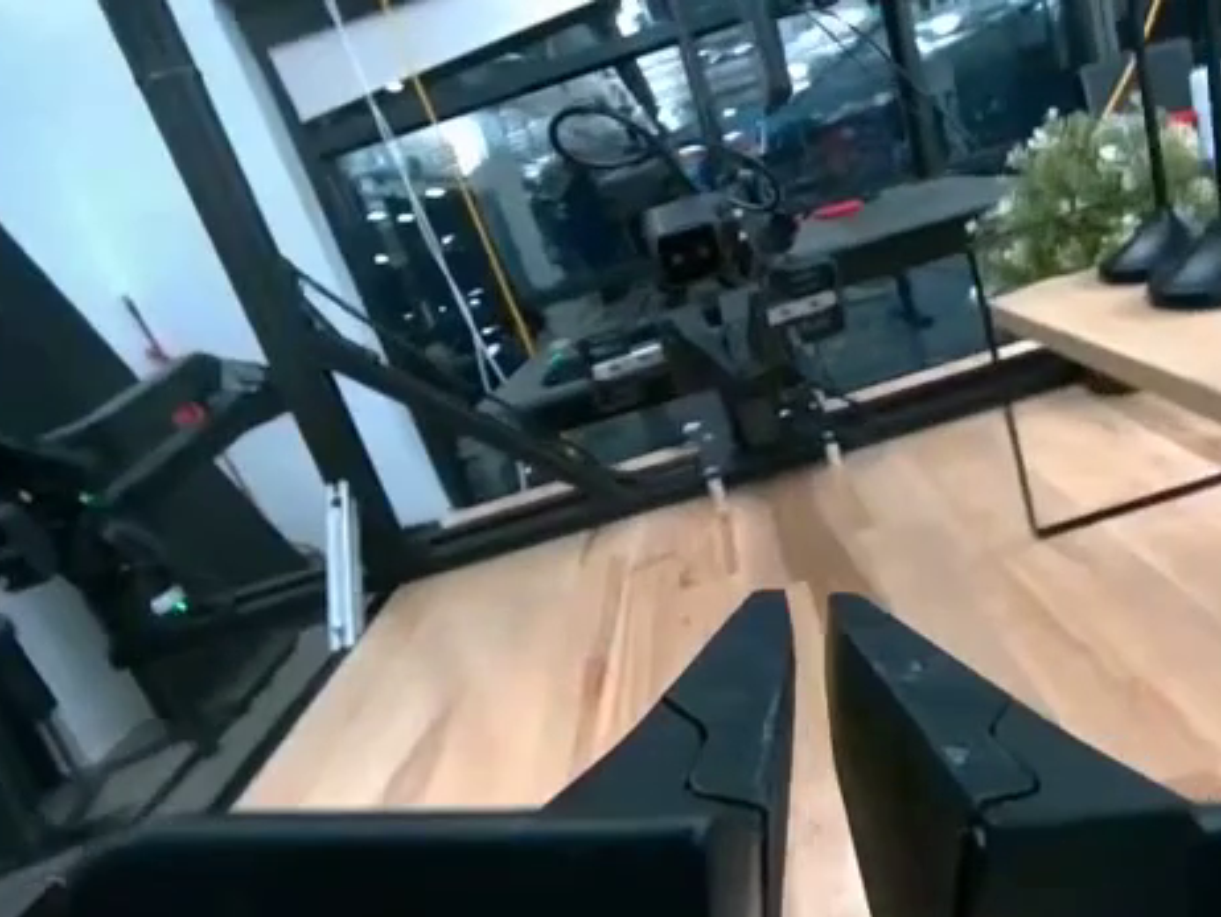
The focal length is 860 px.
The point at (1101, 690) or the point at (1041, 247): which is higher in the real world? The point at (1041, 247).
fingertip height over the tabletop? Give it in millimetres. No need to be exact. Roughly 196 mm.
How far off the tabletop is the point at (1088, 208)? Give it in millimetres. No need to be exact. Roughly 157 mm.
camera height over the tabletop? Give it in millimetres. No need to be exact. Roughly 251 mm.
